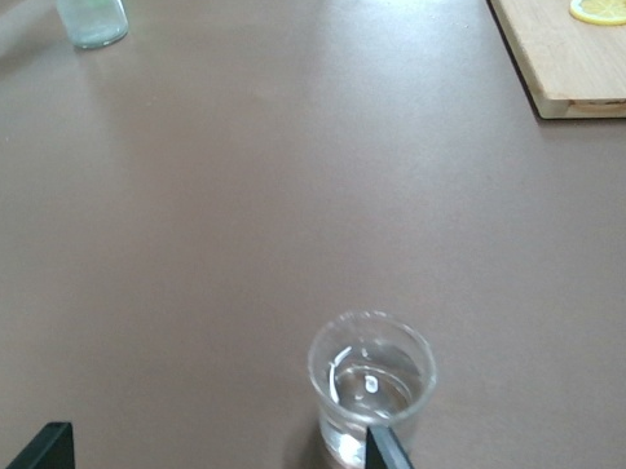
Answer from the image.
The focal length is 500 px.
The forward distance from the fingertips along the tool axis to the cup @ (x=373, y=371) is 2.9 inches.
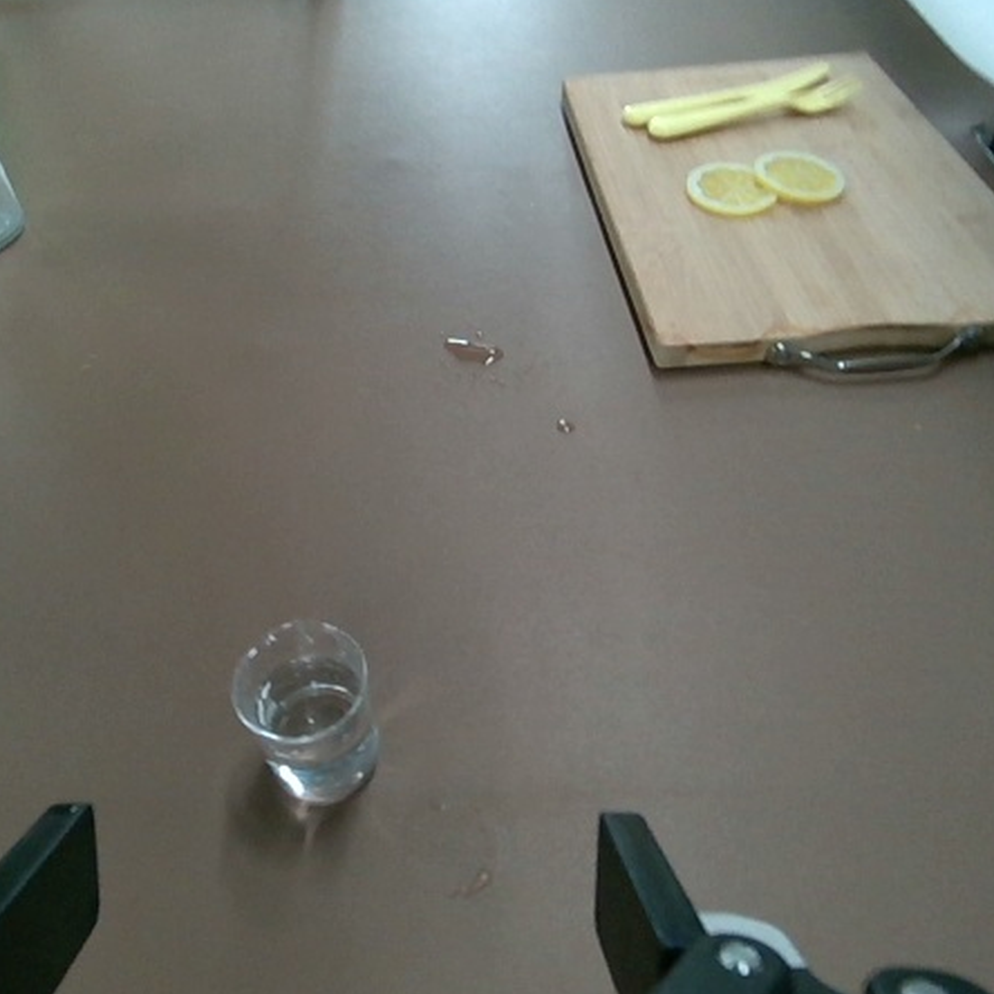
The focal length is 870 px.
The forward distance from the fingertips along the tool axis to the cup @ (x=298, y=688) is 7.8 inches.
